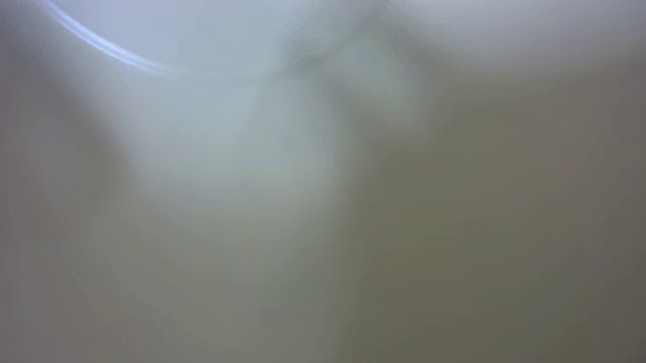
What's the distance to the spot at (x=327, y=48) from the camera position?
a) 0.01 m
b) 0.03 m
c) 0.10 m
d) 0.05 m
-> d)
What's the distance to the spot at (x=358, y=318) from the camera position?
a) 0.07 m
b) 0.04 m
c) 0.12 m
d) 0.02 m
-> b)
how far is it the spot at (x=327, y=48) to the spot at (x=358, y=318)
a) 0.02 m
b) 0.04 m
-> b)
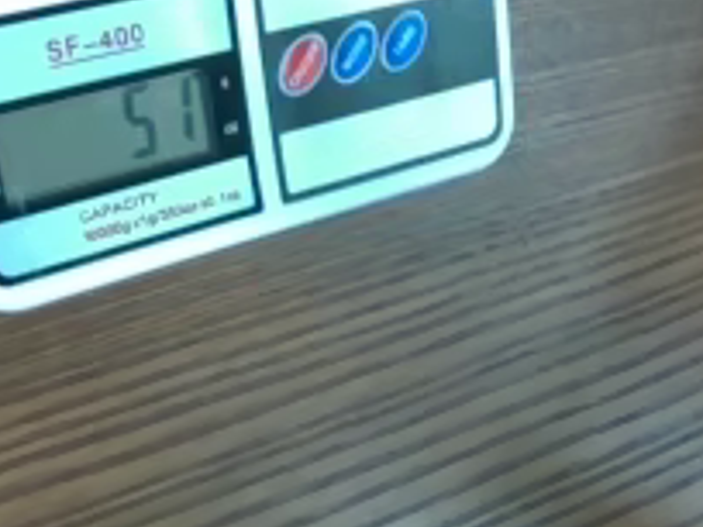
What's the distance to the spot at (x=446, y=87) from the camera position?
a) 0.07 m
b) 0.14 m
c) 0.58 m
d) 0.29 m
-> d)
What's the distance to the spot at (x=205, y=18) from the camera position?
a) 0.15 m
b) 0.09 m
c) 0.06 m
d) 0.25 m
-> d)
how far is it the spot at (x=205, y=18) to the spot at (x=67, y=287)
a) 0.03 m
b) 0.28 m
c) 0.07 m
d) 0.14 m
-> c)
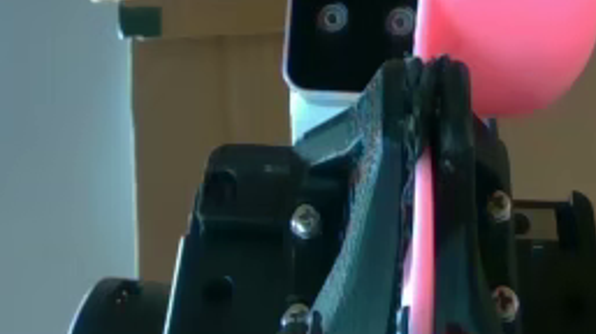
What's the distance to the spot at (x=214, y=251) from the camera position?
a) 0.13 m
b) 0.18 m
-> b)
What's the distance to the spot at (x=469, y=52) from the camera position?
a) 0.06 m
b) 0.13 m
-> b)
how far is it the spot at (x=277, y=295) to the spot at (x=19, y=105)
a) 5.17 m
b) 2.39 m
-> b)
